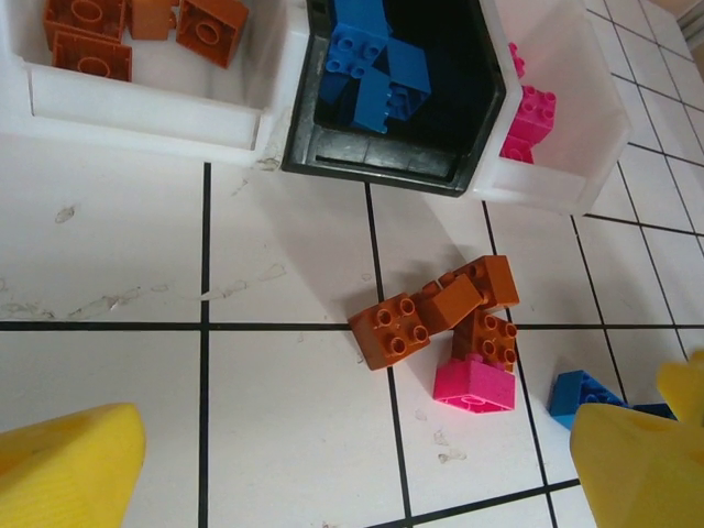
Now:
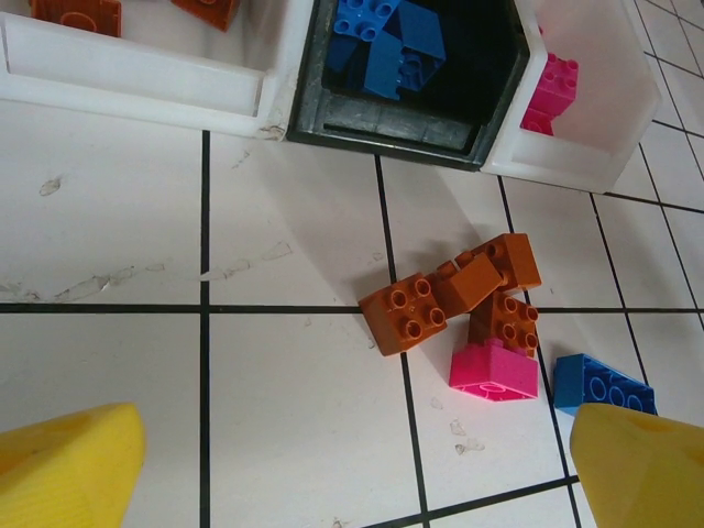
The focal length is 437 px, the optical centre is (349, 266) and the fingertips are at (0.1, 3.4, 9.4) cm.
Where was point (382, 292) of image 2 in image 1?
[370, 311]
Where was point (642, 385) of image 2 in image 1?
[617, 396]
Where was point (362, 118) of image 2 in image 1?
[351, 150]
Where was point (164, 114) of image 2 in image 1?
[169, 150]
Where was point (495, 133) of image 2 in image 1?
[476, 162]
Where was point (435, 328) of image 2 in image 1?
[418, 344]
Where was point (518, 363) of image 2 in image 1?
[497, 377]
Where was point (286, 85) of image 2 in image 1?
[281, 122]
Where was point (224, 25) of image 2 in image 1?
[225, 63]
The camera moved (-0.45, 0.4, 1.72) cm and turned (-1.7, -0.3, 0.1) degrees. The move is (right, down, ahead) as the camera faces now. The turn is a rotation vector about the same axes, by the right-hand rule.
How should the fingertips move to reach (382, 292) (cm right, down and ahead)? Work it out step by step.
Match in image 1: (370, 311)
Lens distortion: small, but the shift is too small to rely on once the turn is undone
Depth ≈ 21.3 cm
Right of the camera = (x - centre x) × depth / focal length = (382 - 349) × 21.3 / 437 = 1.6 cm
Down from the camera = (y - centre y) × depth / focal length = (292 - 266) × 21.3 / 437 = 1.3 cm
Offset = (right, down, depth) - fingertips = (1.6, 1.3, 21.3) - (0.1, 3.4, 9.4) = (1.5, -2.1, 11.9) cm
If I closed now, would that point be between the fingertips? no
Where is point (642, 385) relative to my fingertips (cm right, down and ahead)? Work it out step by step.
Match in image 1: (617, 396)
Lens distortion: small
With the camera's turn undone = (617, 396) rotated by (1.7, 0.3, -0.1) degrees = (618, 382)
Disparity in x = 618 - 642 = -24 px
Pixels from centre = 618 - 349 = 269 px
Depth = (focal length × move right - pixels from centre × move ahead) / disparity = (437 × (-0.45) - 269 × 1.72) / (-24) = (-196.65 - 462.68) / (-24) = -659.33 / (-24) = 27.5 cm
Right of the camera ≈ 18.7 cm
Down from the camera ≈ 7.6 cm
Offset = (right, down, depth) - fingertips = (18.7, 7.6, 27.5) - (0.1, 3.4, 9.4) = (18.6, 4.2, 18.1) cm
If I closed now, would that point be between the fingertips? no
